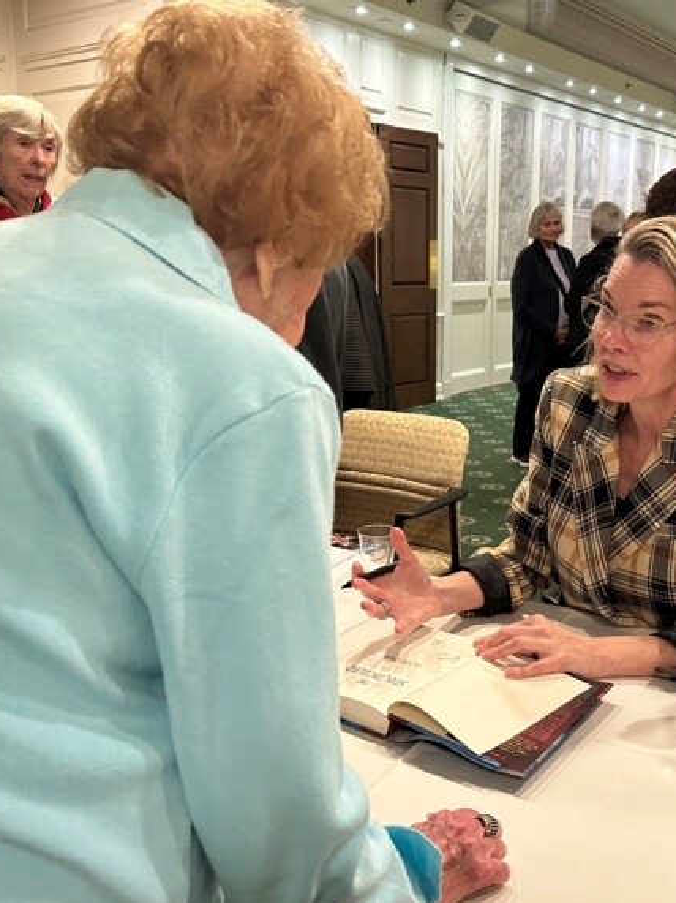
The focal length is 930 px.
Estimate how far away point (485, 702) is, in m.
1.235
